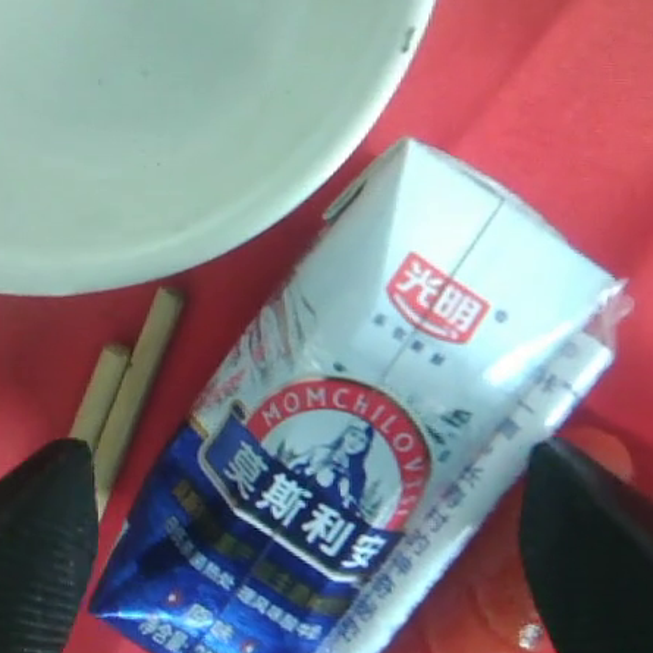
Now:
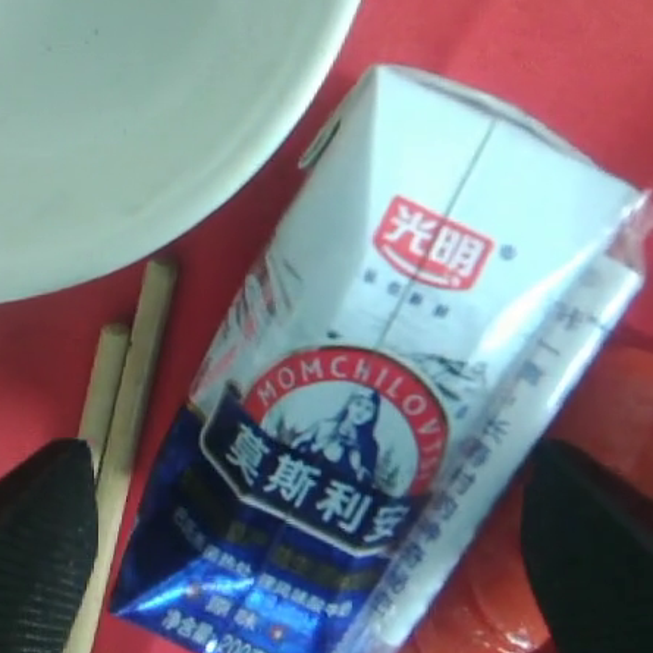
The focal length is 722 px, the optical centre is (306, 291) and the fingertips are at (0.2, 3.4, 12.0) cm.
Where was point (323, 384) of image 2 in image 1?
[325, 412]
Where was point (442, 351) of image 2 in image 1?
[434, 396]
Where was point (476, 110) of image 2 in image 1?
[487, 189]
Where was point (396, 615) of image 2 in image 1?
[361, 643]
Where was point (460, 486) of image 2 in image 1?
[433, 524]
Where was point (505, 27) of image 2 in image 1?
[507, 126]
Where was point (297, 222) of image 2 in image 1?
[317, 264]
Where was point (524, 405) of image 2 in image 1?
[499, 456]
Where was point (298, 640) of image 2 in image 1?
out of view
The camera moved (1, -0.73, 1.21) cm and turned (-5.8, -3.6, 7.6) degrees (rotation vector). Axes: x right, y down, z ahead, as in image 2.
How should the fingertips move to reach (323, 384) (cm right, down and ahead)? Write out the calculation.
Match in image 1: (325, 412)
Lens distortion: small
Corrected for the turn = (325, 412) rotated by (5.8, 3.6, -7.6) degrees = (381, 332)
Parallax in x = 381 - 323 = 58 px
Pixels from centre = 381 - 306 = 75 px
Depth = (focal length * move right - pixels from centre * move ahead) / parallax = (722 * 1 - 75 * 1.21) / 58 = (722 - 90.75) / 58 = 631.25 / 58 = 10.9 cm
Right of the camera = (x - centre x) * depth / focal length = (323 - 306) * 10.9 / 722 = 0.3 cm
Down from the camera = (y - centre y) * depth / focal length = (384 - 291) * 10.9 / 722 = 1.4 cm
Offset = (right, down, depth) - fingertips = (0.3, 1.4, 10.9) - (0.2, 3.4, 12.0) = (0.1, -2.0, -1.1) cm
Is that point where the fingertips would close? no
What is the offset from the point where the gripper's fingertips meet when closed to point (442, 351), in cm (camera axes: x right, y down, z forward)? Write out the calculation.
Match in image 1: (434, 396)
Lens distortion: small
Corrected for the turn = (434, 396) rotated by (5.8, 3.6, -7.6) degrees = (488, 302)
Parallax in y = 302 - 351 = -49 px
Pixels from centre = 302 - 291 = 11 px
Depth = (focal length * move down - pixels from centre * move ahead) / parallax = (722 * (-0.73) - 11 * 1.21) / (-49) = (-527.06 - 13.31) / (-49) = -540.37 / (-49) = 11.0 cm
Right of the camera = (x - centre x) * depth / focal length = (442 - 306) * 11.0 / 722 = 2.1 cm
Down from the camera = (y - centre y) * depth / focal length = (351 - 291) * 11.0 / 722 = 0.9 cm
Offset = (right, down, depth) - fingertips = (2.1, 0.9, 11.0) - (0.2, 3.4, 12.0) = (1.9, -2.5, -1.0) cm
Is that point where the fingertips would close? no
